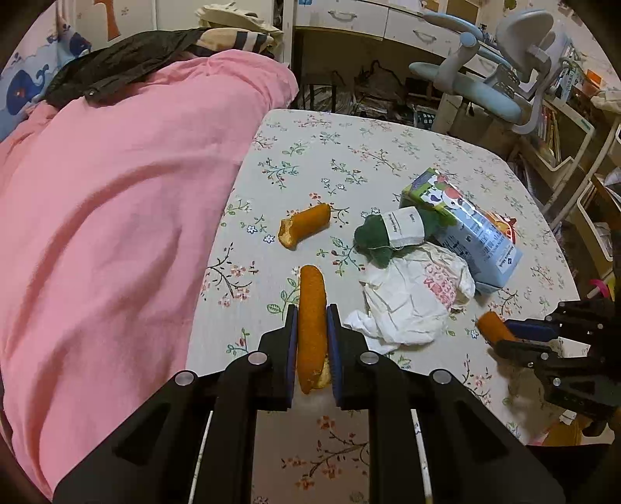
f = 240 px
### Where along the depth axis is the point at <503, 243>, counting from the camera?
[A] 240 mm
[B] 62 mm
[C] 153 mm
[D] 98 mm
C

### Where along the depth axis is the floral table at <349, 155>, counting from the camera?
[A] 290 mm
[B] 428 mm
A

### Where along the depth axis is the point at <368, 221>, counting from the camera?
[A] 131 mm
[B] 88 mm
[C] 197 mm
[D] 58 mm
C

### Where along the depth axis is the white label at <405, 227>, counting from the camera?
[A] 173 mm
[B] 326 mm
A

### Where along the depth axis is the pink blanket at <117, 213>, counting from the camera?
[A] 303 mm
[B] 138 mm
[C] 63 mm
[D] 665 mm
B

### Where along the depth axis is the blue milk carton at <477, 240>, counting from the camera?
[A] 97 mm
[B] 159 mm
B

